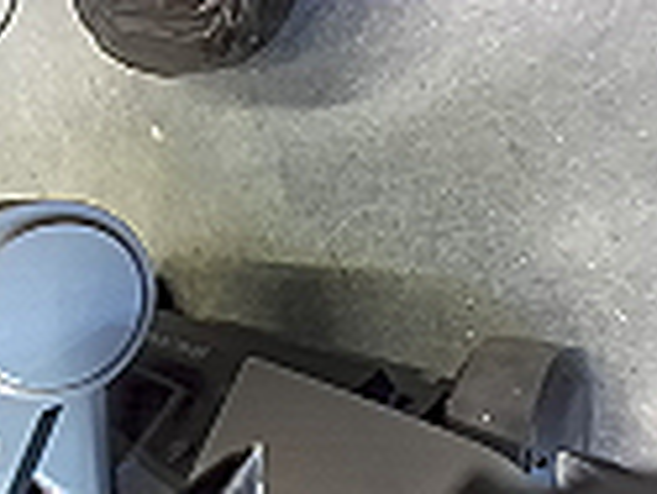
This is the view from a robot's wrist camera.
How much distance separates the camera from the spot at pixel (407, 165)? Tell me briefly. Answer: About 418mm from the camera.
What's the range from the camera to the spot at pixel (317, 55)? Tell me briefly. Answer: I'd estimate 451mm.
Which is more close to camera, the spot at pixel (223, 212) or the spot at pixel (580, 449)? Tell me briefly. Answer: That would be the spot at pixel (580, 449).
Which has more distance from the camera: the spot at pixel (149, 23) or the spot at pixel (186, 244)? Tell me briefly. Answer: I think the spot at pixel (186, 244).
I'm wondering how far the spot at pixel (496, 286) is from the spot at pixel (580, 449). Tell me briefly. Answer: It comes to 132mm.
